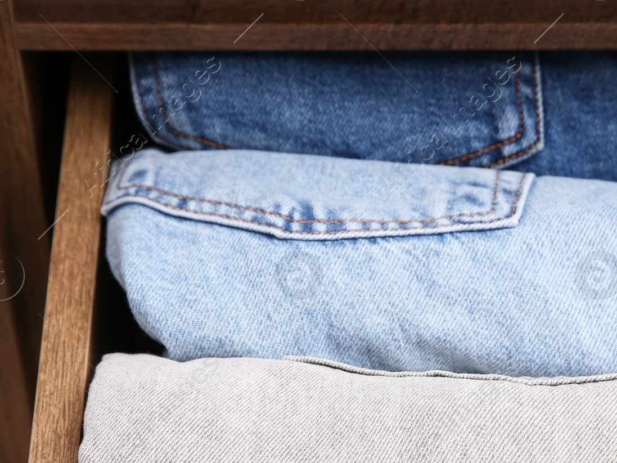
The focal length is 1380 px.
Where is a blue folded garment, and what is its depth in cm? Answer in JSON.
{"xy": [427, 268], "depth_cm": 51.0}
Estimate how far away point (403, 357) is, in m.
0.513
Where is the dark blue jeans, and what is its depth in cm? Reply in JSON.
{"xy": [465, 110], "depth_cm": 54.2}
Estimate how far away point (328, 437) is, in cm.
47.2
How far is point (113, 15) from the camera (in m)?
0.500
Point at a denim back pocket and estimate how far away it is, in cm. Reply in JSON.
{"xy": [317, 194], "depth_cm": 52.1}
